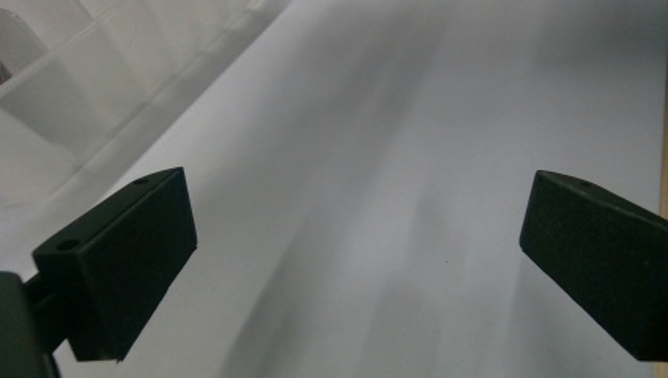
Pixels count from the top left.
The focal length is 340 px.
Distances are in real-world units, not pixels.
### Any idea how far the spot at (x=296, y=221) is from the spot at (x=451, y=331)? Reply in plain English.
Close to 7.2 cm.

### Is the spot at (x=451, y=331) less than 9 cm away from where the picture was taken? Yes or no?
No

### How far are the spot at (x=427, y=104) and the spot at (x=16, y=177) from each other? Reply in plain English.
roughly 19.1 cm

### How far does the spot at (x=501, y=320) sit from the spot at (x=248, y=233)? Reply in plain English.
Around 10.1 cm, point to point.

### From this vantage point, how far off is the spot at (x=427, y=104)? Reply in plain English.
Around 17.9 cm.

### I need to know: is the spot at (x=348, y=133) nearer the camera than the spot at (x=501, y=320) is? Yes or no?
No

